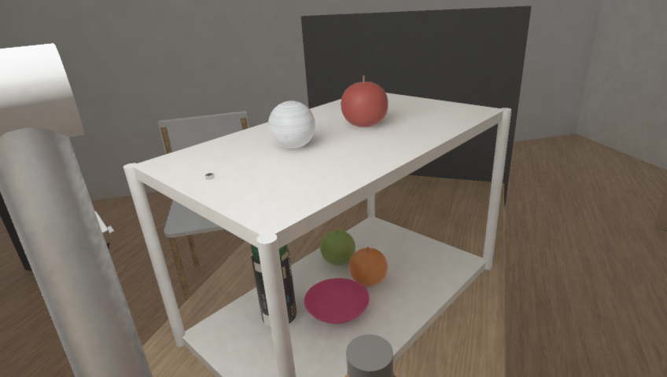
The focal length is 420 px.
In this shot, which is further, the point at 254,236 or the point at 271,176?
the point at 271,176

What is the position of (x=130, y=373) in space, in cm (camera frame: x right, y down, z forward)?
(-13.9, 12.7, 28.8)

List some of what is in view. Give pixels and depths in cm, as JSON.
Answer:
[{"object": "bowl", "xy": [337, 300], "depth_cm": 74.6}, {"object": "ball", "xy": [292, 124], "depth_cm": 54.9}]

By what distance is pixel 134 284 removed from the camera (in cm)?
225.7

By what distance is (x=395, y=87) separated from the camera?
1169 millimetres

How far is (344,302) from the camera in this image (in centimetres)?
73.9

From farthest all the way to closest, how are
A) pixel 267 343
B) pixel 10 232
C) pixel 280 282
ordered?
pixel 10 232
pixel 267 343
pixel 280 282

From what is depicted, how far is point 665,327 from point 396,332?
1.732m

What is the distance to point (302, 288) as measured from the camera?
2.584ft

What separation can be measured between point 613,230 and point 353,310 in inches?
92.81

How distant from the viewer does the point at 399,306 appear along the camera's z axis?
28.66 inches

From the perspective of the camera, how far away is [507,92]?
3.530ft

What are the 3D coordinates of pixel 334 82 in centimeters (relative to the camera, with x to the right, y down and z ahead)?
(0.3, -31.0, 122.2)

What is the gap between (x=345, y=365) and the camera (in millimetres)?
621

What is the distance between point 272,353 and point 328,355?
8.7 cm

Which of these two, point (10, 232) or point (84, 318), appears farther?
point (10, 232)

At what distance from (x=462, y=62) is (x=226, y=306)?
0.819 metres

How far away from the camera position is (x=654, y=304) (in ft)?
6.219
